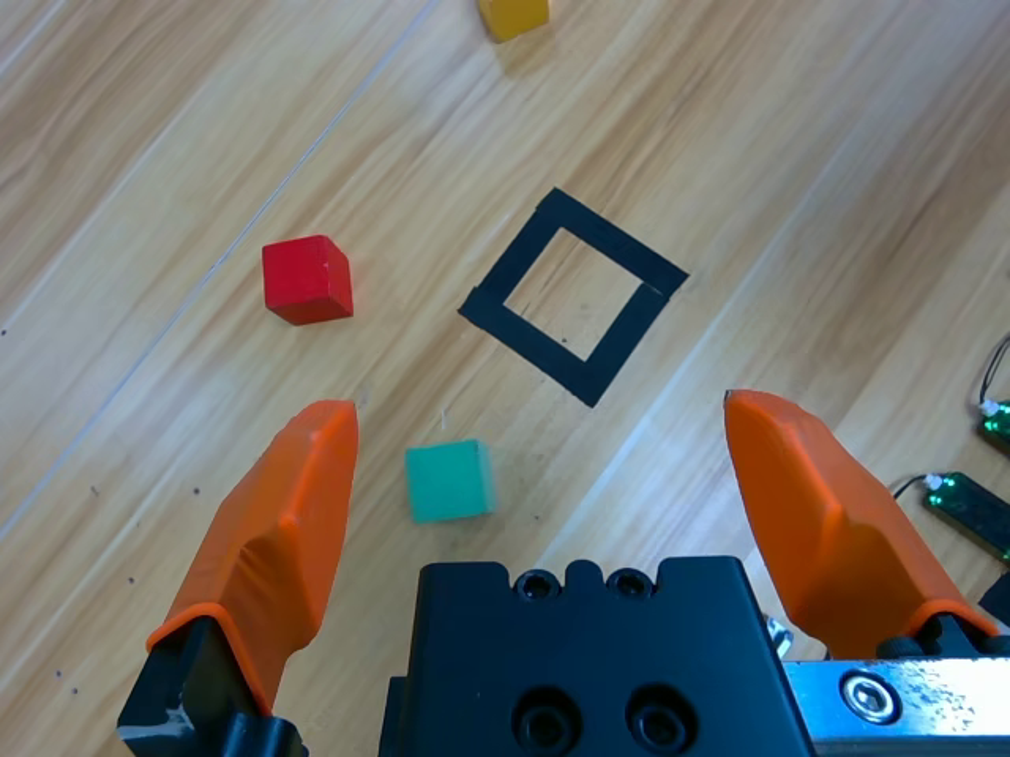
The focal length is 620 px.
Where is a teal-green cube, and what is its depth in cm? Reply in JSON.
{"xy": [450, 481], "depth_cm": 33.1}
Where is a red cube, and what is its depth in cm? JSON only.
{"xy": [308, 279], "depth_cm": 36.1}
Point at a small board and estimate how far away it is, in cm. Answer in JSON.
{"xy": [966, 508], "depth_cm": 32.5}
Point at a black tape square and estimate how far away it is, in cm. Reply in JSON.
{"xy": [619, 240], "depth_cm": 38.7}
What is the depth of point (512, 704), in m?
0.066
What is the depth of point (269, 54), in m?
0.438
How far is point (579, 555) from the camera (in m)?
0.356
